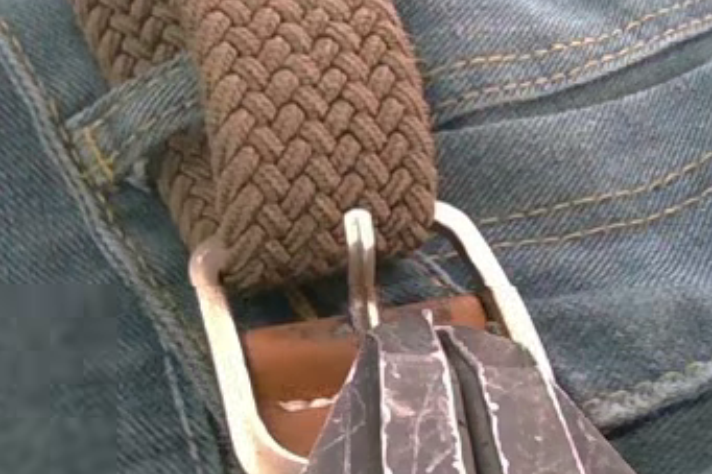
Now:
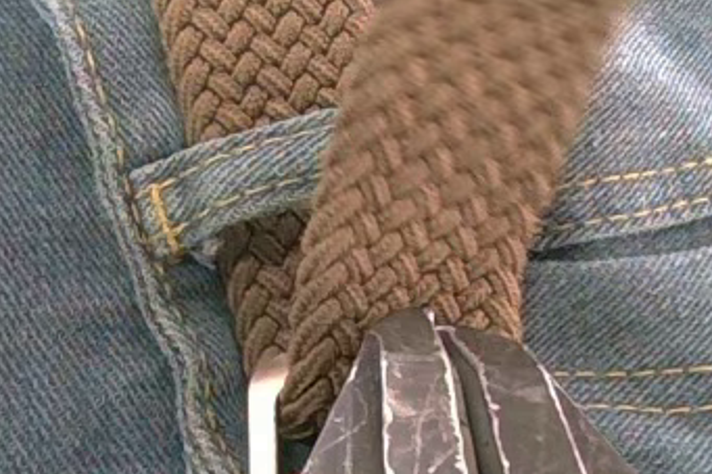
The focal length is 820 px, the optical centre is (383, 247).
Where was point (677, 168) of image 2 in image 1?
[532, 54]
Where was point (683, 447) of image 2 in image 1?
[579, 262]
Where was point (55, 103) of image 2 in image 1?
out of view
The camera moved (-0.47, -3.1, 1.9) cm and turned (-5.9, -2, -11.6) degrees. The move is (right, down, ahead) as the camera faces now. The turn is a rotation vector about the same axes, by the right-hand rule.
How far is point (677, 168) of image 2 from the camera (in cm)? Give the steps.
Same point in image 1: (532, 54)
Lens distortion: small
With the camera's turn undone = (532, 54) rotated by (5.9, 2, 11.6) degrees = (612, 0)
Parallax in y = 0 − 168 = -168 px
Pixels from centre = 0 − 247 = -247 px
Depth = (focal length × move down − pixels from centre × move ahead) ÷ parallax = (820 × (-3.1) − (-247) × 1.9) ÷ (-168) = (-2542 − (-469.3)) ÷ (-168) = -2072.7 ÷ (-168) = 12.3 cm
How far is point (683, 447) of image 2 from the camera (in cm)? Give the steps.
Same point in image 1: (579, 262)
Lens distortion: small
With the camera's turn undone = (579, 262) rotated by (5.9, 2, 11.6) degrees = (611, 220)
Parallax in y = 220 − 447 = -227 px
Pixels from centre = 220 − 247 = -27 px
Depth = (focal length × move down − pixels from centre × move ahead) ÷ parallax = (820 × (-3.1) − (-27) × 1.9) ÷ (-227) = (-2542 − (-51.3)) ÷ (-227) = -2490.7 ÷ (-227) = 11.0 cm
